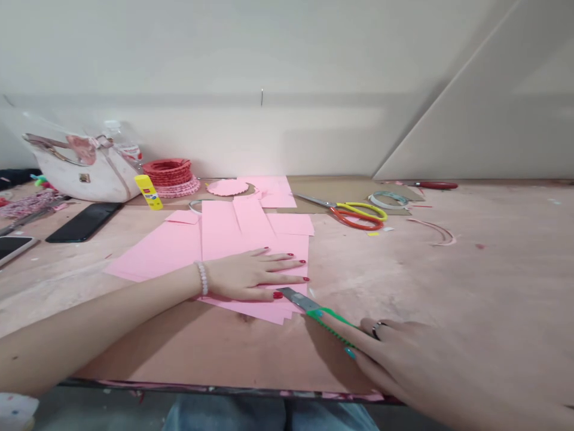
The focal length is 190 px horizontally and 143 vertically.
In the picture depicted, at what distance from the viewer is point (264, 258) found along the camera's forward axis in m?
0.31

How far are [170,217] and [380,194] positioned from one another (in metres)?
0.56

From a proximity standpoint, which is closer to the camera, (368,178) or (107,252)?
(107,252)

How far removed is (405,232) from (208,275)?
42.1cm

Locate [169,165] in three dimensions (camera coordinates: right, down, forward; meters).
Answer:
(-0.349, -0.201, 0.498)

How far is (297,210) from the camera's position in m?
0.48

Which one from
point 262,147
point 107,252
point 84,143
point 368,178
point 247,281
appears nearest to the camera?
point 247,281

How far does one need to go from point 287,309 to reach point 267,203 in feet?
1.01

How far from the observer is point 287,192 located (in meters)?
0.54

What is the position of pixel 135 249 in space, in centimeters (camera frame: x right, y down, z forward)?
(-28.3, 8.6, 30.2)

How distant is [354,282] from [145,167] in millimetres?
576

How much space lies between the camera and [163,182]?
0.44 meters

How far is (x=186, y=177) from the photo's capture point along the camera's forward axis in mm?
481

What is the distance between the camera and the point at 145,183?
36.0 cm

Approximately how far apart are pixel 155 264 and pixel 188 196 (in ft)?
0.92

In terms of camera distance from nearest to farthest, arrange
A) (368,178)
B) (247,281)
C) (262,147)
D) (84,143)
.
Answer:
(247,281) < (84,143) < (262,147) < (368,178)

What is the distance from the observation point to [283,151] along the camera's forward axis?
590 mm

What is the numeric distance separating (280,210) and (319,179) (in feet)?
0.81

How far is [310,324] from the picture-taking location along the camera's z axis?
0.25m

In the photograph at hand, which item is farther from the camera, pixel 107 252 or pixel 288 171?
pixel 288 171

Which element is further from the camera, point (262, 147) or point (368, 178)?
point (368, 178)

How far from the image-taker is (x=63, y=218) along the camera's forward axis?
0.34 metres

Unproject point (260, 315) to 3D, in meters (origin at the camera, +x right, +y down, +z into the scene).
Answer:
(-0.036, 0.174, 0.247)
